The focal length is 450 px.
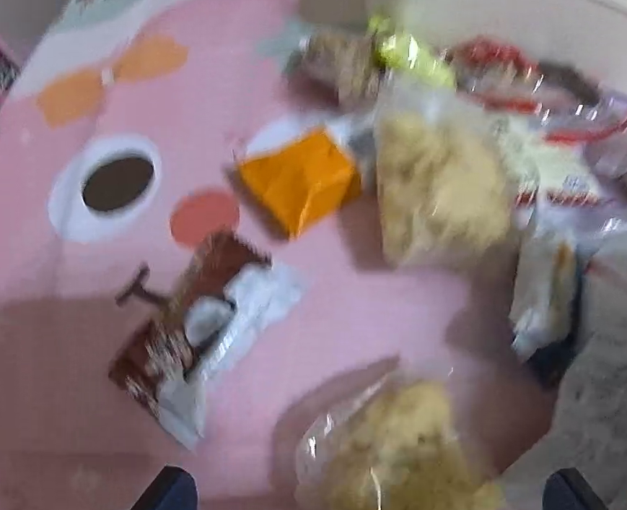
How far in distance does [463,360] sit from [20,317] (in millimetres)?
210

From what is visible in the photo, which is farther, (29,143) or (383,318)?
(29,143)

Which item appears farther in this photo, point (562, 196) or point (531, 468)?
point (562, 196)

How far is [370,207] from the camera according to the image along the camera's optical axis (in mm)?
209

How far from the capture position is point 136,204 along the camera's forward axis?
0.211 metres

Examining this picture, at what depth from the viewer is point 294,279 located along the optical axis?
17.9 cm

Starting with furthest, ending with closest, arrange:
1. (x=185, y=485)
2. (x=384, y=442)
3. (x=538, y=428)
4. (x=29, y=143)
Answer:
1. (x=29, y=143)
2. (x=538, y=428)
3. (x=384, y=442)
4. (x=185, y=485)

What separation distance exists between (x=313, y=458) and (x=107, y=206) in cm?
15.8

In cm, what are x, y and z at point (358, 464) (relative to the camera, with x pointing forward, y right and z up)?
(13.2, 1.4, -6.7)

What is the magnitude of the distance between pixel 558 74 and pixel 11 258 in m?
0.343

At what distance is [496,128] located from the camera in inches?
8.63

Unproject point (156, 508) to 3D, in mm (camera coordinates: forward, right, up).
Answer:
(82, -37, -53)

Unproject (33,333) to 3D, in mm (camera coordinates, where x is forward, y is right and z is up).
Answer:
(180, -135, -29)

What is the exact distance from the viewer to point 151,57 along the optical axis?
269 millimetres

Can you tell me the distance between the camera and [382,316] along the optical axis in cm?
18.4

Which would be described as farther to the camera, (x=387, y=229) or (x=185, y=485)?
(x=387, y=229)

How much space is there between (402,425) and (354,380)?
0.036 metres

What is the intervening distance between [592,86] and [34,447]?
1.251 feet

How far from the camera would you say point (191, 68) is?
260 mm

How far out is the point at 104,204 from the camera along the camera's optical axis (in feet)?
0.694

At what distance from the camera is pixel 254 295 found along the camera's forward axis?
16.9 centimetres

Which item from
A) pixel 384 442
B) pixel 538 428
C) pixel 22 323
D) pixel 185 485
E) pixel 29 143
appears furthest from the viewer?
pixel 29 143

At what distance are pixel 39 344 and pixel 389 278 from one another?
0.166 meters
